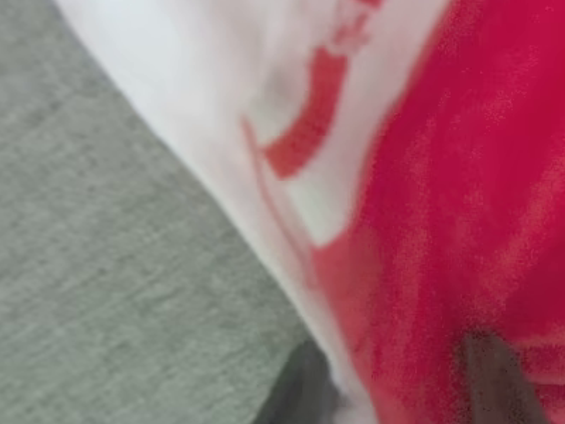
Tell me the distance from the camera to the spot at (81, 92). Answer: 10.3 cm
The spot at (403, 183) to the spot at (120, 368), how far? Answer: 5.0 cm
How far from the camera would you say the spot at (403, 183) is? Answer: 9.1 cm
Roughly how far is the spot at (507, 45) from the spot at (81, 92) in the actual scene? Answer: 5.7 cm
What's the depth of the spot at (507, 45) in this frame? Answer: 8.8 cm
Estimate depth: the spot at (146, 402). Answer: 10.6 cm
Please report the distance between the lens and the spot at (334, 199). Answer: 9.2 cm
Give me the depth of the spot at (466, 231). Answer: 9.1 cm
